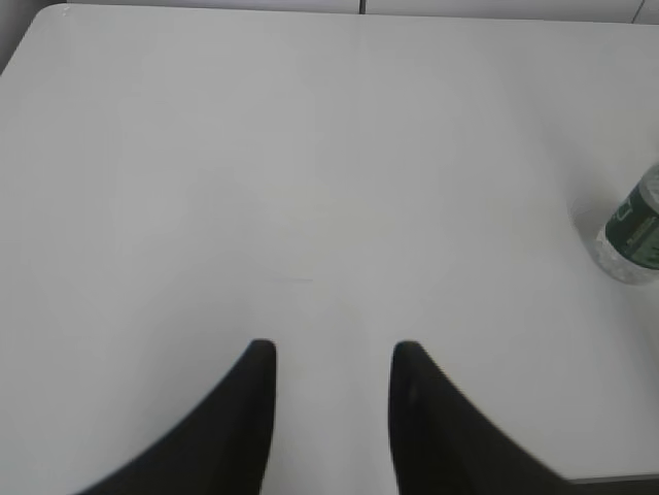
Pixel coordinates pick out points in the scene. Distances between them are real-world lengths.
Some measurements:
Straight-line distance, point (323, 236) to point (146, 97)? A rough figure will do. Say it as you would aloud.
=> two hundred fifty-five millimetres
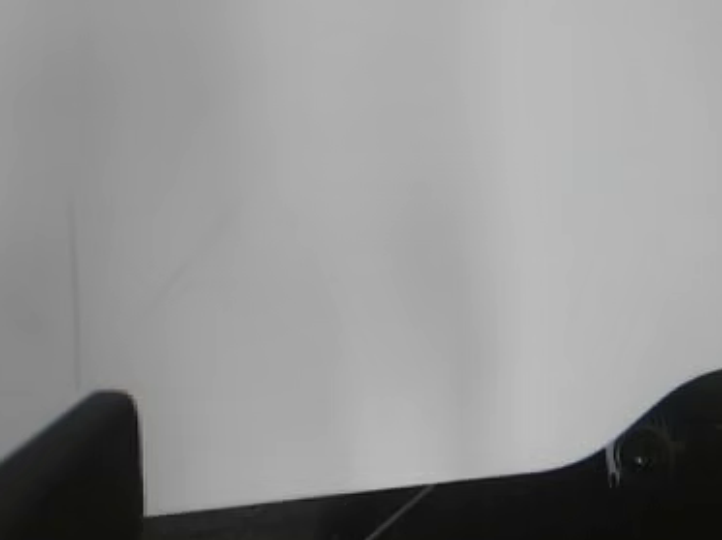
Straight-line distance, point (657, 442) to point (364, 451)? A rough figure will do. Say it as you would aloud.
=> eighty-eight millimetres
